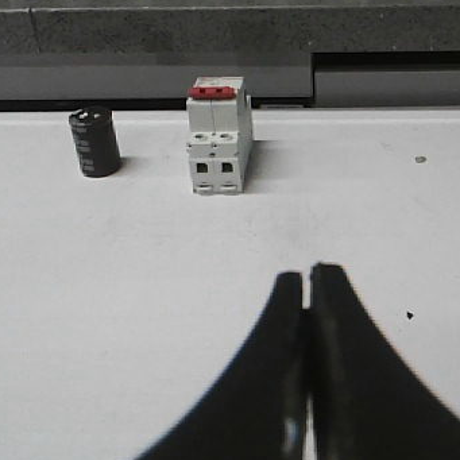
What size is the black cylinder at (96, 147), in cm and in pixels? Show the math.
Physical size ≈ 5.2 cm
Edges: (88, 107), (102, 176)
Size in the image = √((102 − 88)² + (176 − 107)²) = 70 px
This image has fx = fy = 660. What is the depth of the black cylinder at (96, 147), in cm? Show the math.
Depth = focal length × physical size / size in the image = 660 × 5.2 / 70 = 49.0 cm
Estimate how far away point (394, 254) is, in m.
0.41
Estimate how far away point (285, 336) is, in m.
0.09
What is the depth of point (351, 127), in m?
0.55
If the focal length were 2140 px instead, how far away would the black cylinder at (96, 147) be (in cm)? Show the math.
Depth = focal length × physical size / size in the image = 2140 × 5.2 / 70 = 159.0 cm
